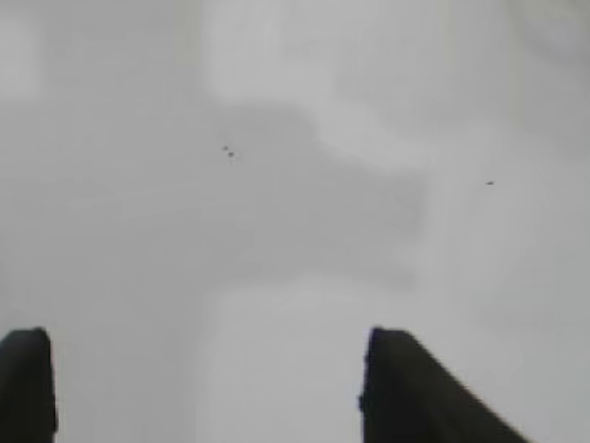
depth from camera for the spot at (200, 96)
(in centimeters)
26.0
Let me know the depth of the spot at (445, 328). (in centimeters)
28.6
Give the depth of the spot at (398, 237) relative to the camera. (in centimeters)
27.7
How far does the camera sit from the spot at (139, 141)? (in centimeters)
26.2
Between the spot at (525, 113) and the spot at (394, 254), what's the distance? (in centimeters)
5.8
